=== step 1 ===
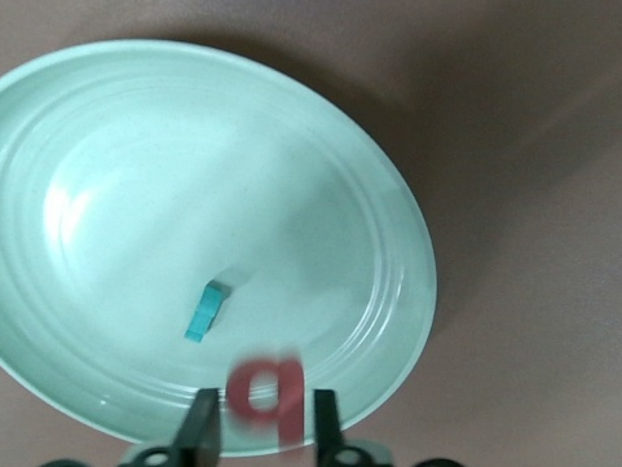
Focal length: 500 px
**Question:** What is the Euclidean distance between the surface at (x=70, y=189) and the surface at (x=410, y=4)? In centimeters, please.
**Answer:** Just about 14.6 cm.

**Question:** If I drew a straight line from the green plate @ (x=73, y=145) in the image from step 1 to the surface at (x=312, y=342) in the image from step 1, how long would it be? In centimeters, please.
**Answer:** My estimate is 13.0 cm.

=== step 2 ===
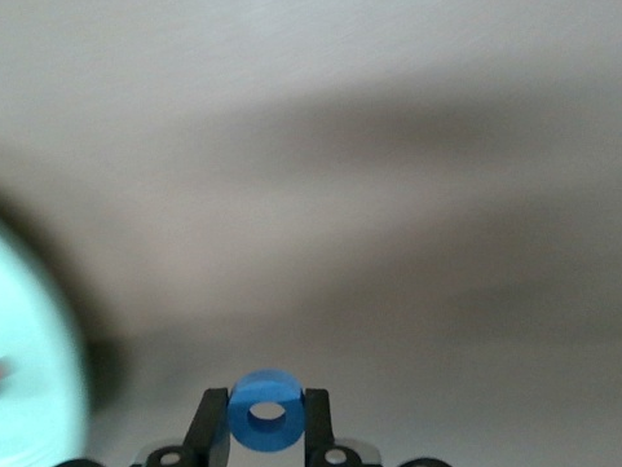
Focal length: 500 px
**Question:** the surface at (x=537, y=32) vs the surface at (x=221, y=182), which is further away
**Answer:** Probably the surface at (x=221, y=182).

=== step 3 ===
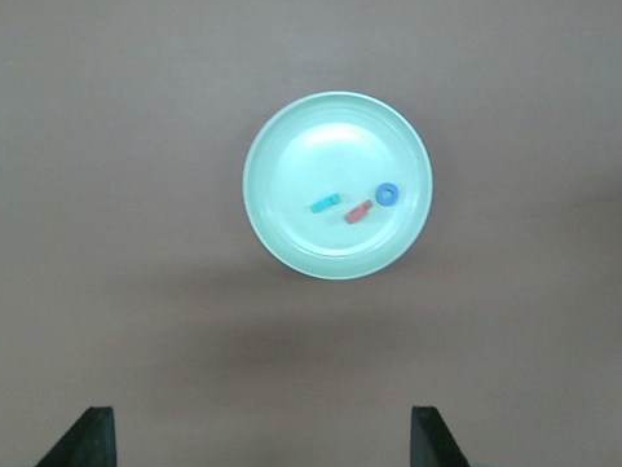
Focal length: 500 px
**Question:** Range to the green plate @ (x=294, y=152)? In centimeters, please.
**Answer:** Maybe 54.0 cm.

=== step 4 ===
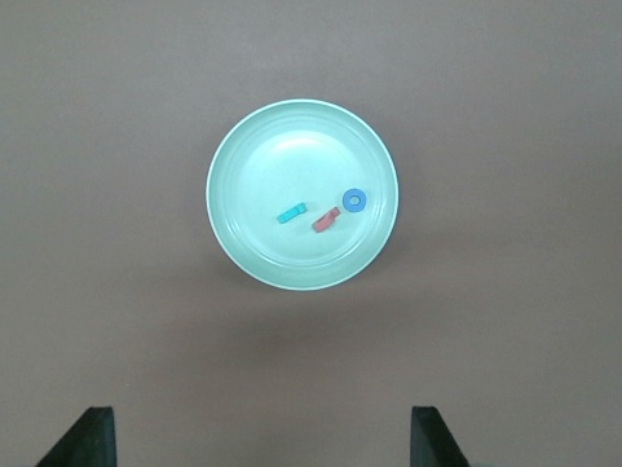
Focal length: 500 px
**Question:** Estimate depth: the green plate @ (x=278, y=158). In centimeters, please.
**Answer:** About 52.7 cm from the camera.

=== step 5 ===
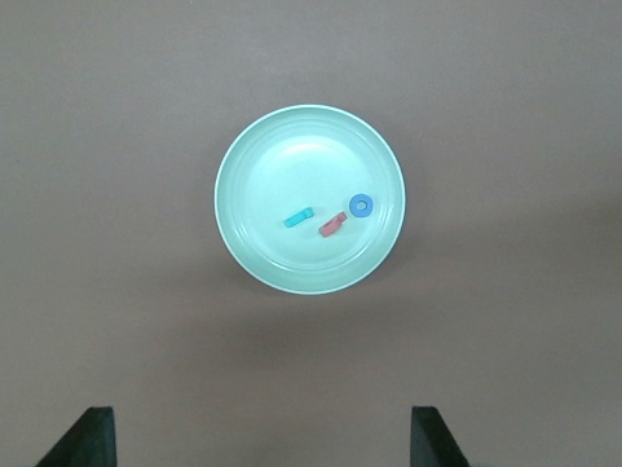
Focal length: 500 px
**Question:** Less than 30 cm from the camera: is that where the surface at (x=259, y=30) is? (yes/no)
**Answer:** no

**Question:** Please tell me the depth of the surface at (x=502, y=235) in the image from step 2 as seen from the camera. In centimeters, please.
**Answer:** Around 19.5 cm.

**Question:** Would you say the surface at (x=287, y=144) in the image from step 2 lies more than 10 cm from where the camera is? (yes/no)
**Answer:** yes

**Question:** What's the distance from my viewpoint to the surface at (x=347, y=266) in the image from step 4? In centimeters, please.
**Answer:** Looks like 53.4 cm.

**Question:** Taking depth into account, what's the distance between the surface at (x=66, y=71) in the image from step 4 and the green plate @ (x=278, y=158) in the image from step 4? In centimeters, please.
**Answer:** My estimate is 23.8 cm.

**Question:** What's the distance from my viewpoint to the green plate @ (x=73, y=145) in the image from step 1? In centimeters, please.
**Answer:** 18.7 cm.

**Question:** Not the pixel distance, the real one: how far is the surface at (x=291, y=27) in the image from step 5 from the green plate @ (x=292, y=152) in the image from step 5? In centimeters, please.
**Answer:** Somewhere around 12.7 cm.

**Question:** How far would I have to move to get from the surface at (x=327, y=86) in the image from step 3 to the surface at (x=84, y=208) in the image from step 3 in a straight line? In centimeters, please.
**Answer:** My estimate is 30.0 cm.

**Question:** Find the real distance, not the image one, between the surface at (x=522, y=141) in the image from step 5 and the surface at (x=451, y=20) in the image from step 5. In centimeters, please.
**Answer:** roughly 14.6 cm

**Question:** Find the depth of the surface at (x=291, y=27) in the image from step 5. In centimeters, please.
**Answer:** That's 51.2 cm.

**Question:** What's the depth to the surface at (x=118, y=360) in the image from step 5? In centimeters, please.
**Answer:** The camera is 57.0 cm from the surface at (x=118, y=360) in the image from step 5.

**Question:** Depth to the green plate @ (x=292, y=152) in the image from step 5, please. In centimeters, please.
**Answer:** Somewhere near 53.0 cm.

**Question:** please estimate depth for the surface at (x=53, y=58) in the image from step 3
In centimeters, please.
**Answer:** Estimated at 52.2 cm.

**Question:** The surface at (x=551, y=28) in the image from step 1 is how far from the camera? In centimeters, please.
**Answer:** Roughly 16.6 cm from the viewpoint.

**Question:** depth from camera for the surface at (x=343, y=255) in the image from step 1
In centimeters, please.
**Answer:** Close to 20.6 cm.

